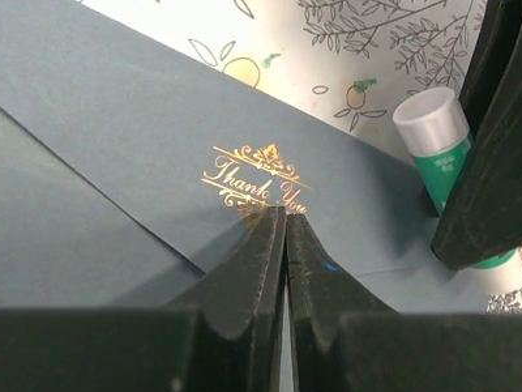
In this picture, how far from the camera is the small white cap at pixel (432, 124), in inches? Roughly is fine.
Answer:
6
